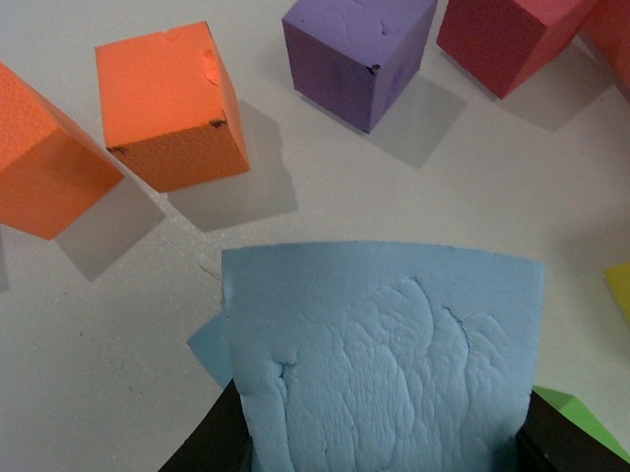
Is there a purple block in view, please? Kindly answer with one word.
Yes
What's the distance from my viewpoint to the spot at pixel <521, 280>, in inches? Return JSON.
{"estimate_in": 2.7}
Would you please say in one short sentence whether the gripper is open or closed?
The gripper is closed around a block.
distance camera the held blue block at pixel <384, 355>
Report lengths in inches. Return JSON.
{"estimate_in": 2.6}
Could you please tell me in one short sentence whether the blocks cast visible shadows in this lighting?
Yes, the blocks cast visible soft shadows on the pale surface.
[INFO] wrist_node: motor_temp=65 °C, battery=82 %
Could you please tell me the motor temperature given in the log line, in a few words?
65 °C
